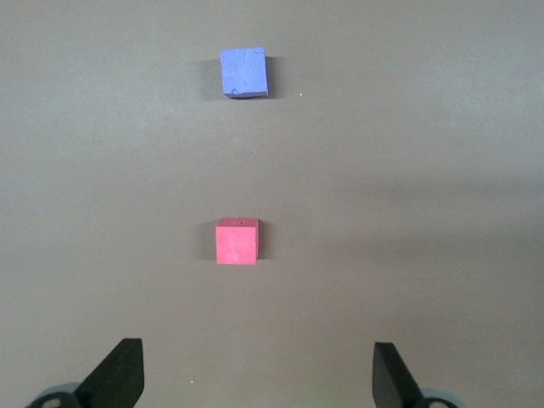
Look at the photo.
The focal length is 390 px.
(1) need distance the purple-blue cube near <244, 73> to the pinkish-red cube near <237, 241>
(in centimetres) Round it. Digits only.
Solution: 24
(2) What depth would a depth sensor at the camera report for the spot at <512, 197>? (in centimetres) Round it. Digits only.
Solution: 62
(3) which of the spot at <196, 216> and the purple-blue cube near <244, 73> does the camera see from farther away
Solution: spot at <196, 216>
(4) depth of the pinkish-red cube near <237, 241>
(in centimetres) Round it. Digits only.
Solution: 59
